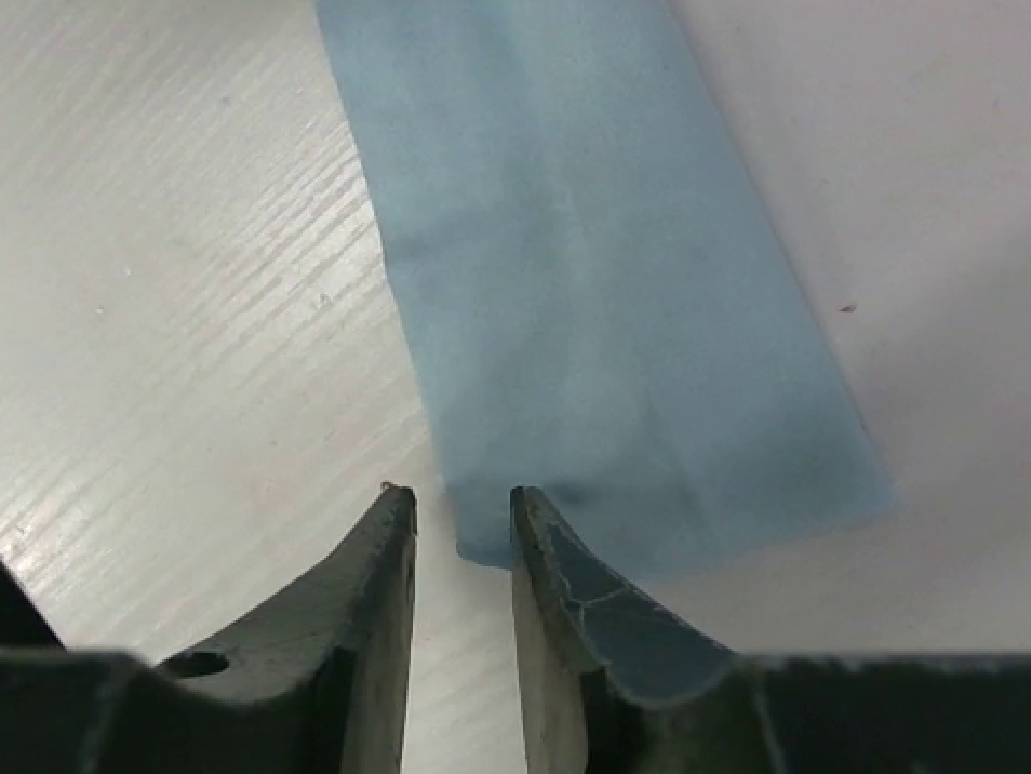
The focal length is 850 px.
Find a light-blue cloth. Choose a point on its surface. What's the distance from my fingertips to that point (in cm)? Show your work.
Where the fingertips would meet: pixel (463, 502), depth ≈ 14.9 cm
Light-blue cloth: pixel (619, 351), depth ≈ 15.0 cm
Forward = object depth - fingertip depth = 15.0 - 14.9 = 0.1 cm
Right of the fingertips ≈ 2.8 cm
Down from the fingertips ≈ -2.7 cm
Distance = sqrt(forward^2 + right^2 + down^2) = sqrt(0.1^2 + 2.8^2 + (-2.7)^2) = 3.9 cm
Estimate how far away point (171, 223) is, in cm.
16.7
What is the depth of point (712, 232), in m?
0.144
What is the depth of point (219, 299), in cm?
16.6
